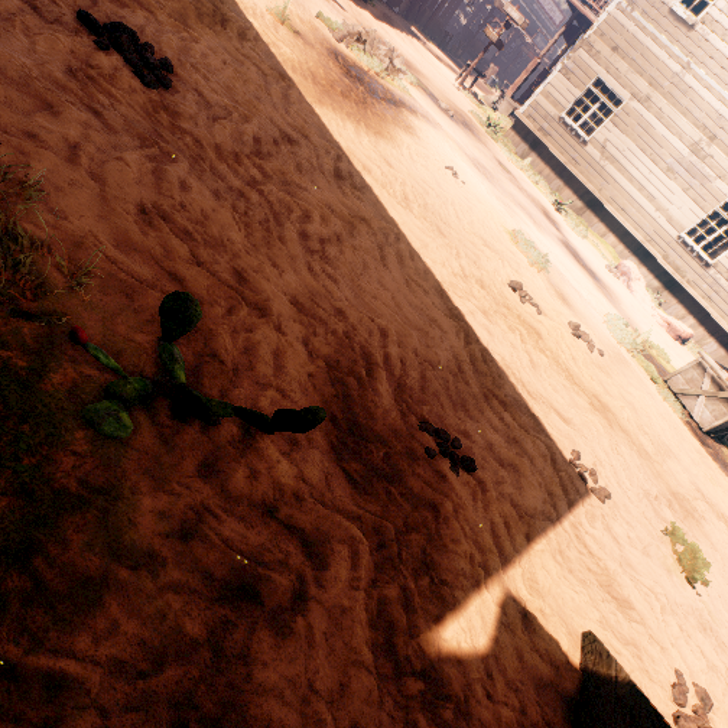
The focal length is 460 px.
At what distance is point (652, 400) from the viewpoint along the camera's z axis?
7.82 meters

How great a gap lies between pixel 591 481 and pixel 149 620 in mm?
4213

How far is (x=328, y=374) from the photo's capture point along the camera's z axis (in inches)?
107

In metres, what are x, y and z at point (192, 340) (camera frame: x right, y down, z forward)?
(-0.81, -0.11, 2.13)

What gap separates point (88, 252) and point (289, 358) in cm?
108

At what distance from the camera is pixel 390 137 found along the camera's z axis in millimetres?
8071

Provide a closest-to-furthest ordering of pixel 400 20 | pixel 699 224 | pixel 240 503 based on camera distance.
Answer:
pixel 240 503 < pixel 699 224 < pixel 400 20

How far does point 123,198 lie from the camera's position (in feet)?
7.98

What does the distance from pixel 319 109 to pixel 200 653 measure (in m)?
6.85

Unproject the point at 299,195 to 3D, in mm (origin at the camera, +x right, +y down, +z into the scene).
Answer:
(-628, -1582, 4475)

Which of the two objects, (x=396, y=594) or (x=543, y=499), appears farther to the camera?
(x=543, y=499)

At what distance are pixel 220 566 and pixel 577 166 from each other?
793 inches

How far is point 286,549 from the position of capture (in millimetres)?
1756

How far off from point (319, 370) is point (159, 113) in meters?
2.49

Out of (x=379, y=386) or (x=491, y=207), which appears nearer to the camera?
(x=379, y=386)

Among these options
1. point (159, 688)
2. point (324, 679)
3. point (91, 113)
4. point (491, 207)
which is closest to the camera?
point (159, 688)

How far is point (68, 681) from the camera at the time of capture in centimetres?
108

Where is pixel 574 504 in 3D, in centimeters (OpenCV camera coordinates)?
(179, 122, 403)

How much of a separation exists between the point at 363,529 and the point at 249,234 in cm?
220

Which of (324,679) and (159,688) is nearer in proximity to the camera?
(159,688)

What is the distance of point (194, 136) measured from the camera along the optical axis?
150 inches

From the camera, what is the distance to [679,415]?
28.0 ft

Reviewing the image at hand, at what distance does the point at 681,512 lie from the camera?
549 centimetres
